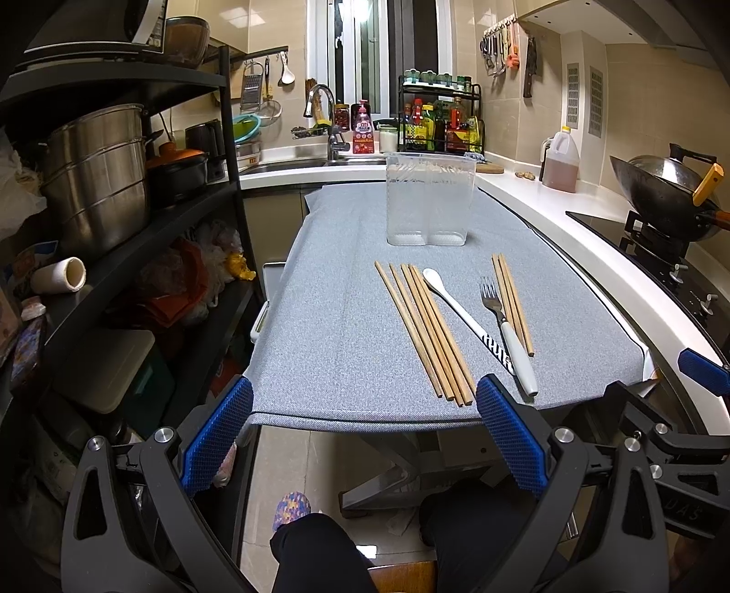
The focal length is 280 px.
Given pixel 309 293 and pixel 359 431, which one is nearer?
pixel 359 431

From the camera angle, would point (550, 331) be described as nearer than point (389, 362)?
No

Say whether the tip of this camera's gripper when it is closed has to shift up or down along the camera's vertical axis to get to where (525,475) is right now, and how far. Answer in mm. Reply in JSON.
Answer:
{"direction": "down", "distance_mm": 19}

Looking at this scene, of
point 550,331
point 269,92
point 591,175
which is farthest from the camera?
point 269,92

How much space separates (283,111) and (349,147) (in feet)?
1.42

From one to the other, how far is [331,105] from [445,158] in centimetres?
98.7

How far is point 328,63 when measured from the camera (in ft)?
3.69

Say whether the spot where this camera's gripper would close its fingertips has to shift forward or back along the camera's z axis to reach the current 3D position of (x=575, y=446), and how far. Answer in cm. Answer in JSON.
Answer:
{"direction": "back", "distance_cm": 7.5}

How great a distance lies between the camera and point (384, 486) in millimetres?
553

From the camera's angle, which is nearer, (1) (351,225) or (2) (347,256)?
(2) (347,256)

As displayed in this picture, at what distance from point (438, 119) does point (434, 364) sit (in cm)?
130.6

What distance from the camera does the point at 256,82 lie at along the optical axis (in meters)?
1.05

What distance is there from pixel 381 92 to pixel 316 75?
14.58 inches

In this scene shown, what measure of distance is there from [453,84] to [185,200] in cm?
125.3

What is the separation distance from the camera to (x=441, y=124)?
1.14 metres

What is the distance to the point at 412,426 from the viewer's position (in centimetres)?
20.7

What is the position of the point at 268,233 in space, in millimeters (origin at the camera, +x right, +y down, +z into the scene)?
(-358, -230, 966)

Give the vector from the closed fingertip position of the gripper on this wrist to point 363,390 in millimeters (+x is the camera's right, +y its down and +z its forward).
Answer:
(-2, 46, 101)

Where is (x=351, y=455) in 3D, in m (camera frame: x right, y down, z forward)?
(-0.049, 0.563, 0.882)

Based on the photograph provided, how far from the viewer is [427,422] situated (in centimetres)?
20.7

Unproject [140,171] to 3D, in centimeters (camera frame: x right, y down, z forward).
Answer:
(-51.0, -28.3, 43.4)

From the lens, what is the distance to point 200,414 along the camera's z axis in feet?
0.25

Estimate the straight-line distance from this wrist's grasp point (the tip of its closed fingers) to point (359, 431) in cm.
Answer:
10.4

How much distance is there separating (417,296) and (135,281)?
0.69 m

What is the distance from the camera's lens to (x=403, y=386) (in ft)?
0.77

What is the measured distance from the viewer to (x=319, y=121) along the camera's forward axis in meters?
1.05

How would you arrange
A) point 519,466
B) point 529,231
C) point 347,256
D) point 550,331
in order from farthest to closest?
1. point 529,231
2. point 347,256
3. point 550,331
4. point 519,466
